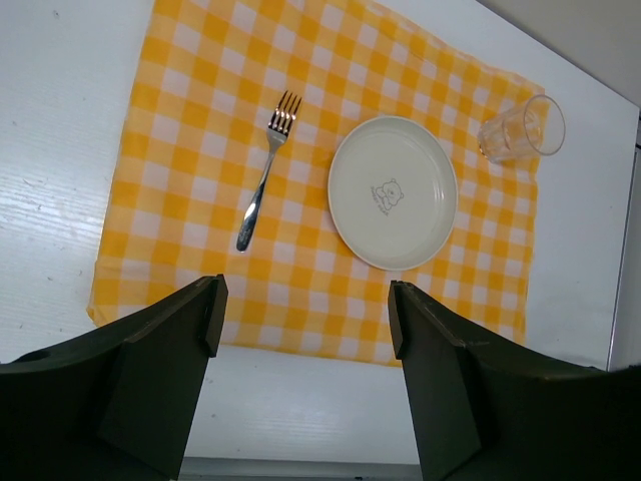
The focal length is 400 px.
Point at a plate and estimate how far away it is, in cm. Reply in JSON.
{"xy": [393, 192], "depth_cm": 52.4}
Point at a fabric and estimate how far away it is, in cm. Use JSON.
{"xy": [221, 59], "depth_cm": 43.2}
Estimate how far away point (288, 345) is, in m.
0.46
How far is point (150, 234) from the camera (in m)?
0.40
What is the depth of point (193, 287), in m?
0.13
